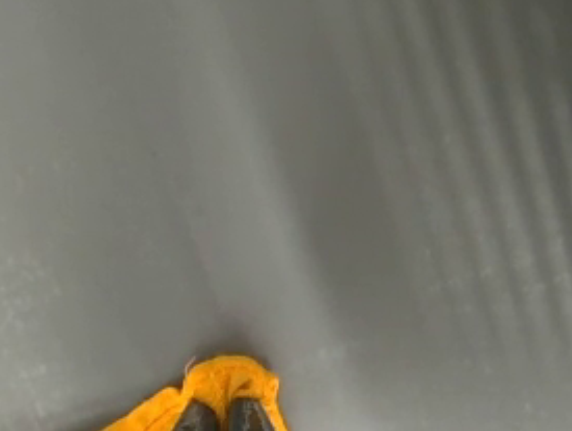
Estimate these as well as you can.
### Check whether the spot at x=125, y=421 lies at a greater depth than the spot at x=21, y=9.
Yes

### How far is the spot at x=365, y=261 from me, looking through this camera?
13.7 centimetres

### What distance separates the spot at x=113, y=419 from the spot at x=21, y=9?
7.1 centimetres

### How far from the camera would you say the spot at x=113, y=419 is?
14.3 centimetres

